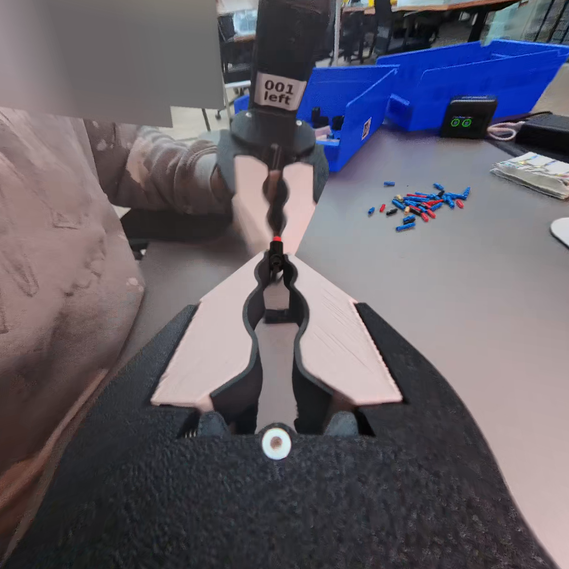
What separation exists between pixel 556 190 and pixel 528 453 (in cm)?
34.5

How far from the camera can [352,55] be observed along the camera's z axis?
15.614 ft

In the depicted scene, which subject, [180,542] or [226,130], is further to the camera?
[226,130]

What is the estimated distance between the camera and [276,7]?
0.485 ft

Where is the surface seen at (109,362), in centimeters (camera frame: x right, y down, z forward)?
(-15.8, 6.9, 22.6)

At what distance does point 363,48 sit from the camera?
4.664 metres

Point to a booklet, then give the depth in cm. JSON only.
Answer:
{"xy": [539, 177], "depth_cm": 34.9}

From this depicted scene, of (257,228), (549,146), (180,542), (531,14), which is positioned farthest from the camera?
(531,14)

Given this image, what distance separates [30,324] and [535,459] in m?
0.331

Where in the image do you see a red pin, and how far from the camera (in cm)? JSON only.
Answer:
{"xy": [276, 238], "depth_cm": 15.2}

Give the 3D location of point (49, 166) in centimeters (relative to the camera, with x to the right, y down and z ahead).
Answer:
(-18.5, -9.3, 19.3)

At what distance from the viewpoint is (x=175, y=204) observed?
0.361 metres

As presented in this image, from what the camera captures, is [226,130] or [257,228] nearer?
[257,228]

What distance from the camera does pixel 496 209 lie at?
1.090 ft

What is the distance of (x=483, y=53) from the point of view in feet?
2.002

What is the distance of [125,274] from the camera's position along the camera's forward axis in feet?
0.875

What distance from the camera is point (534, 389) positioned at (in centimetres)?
18.9

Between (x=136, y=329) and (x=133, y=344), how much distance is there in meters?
0.017

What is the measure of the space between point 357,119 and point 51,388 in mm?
513
